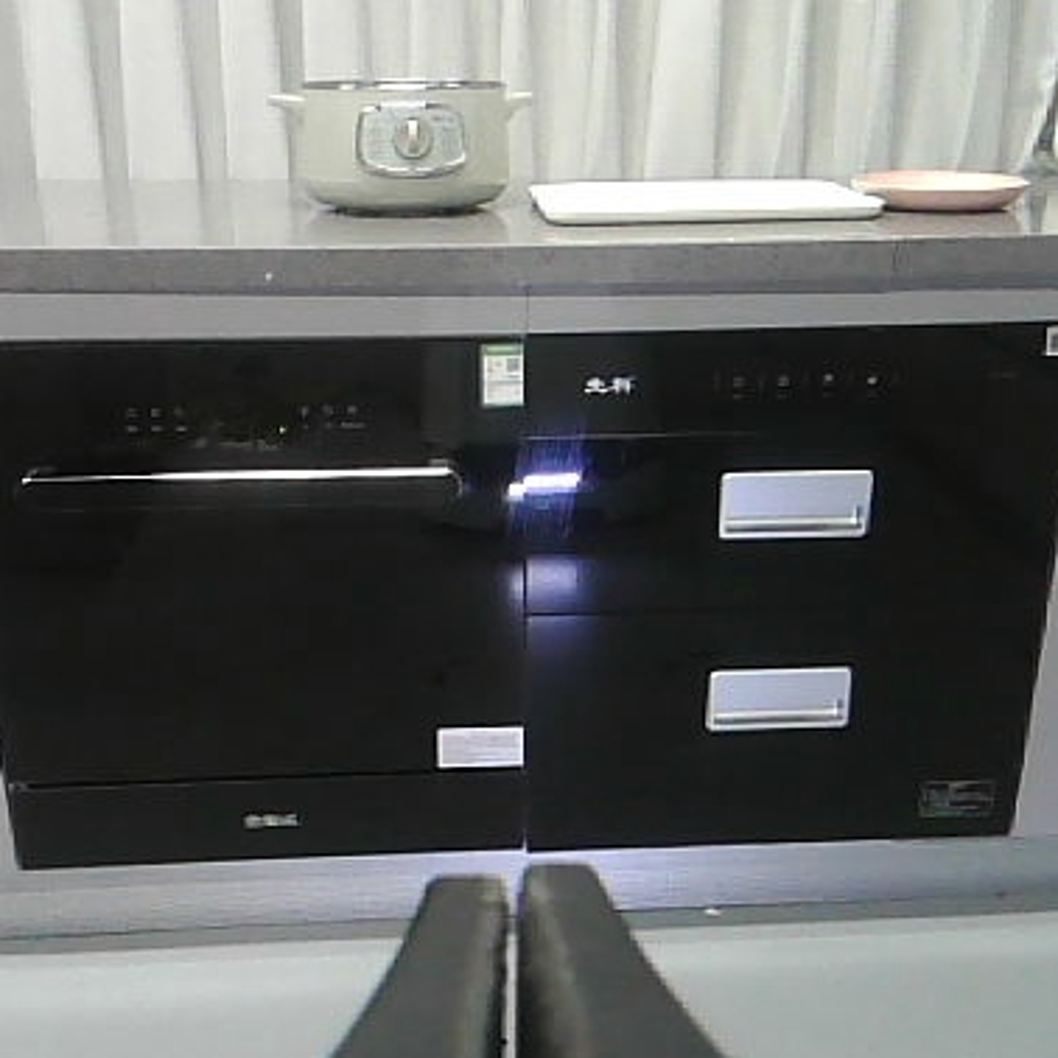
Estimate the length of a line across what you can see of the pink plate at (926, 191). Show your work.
True size ~ 18.3 cm
Edges: (854, 189), (1022, 195)
Size in pixels = sqrt((1022 - 854)**2 + (195 - 189)**2) = 168 px
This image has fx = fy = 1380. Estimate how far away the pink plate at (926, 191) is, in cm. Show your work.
Depth = focal length * true size / size in pixels = 1380 * 18.3 / 168 = 150.3 cm
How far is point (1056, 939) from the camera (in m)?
1.668
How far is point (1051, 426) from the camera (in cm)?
147.5
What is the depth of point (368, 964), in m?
1.627
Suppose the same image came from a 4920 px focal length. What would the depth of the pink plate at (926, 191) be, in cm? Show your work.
Depth = focal length * true size / size in pixels = 4920 * 18.3 / 168 = 535.9 cm
